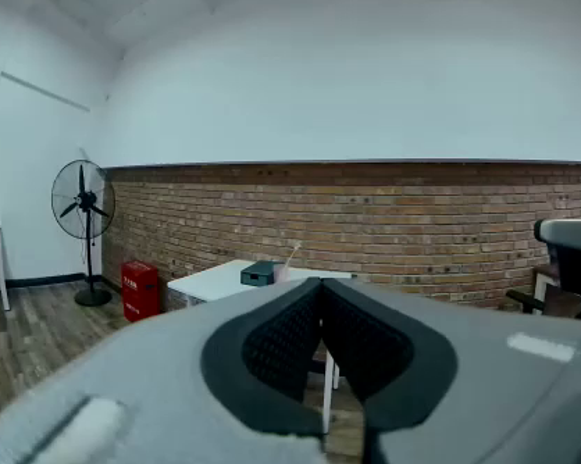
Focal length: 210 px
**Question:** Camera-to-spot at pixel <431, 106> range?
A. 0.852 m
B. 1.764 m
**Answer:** A

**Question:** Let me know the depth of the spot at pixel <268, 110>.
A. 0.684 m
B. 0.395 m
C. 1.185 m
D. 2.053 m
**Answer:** C

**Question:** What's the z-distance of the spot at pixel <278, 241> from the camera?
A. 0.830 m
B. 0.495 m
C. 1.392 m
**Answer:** C

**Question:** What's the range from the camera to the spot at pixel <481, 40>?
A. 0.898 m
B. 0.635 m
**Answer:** B

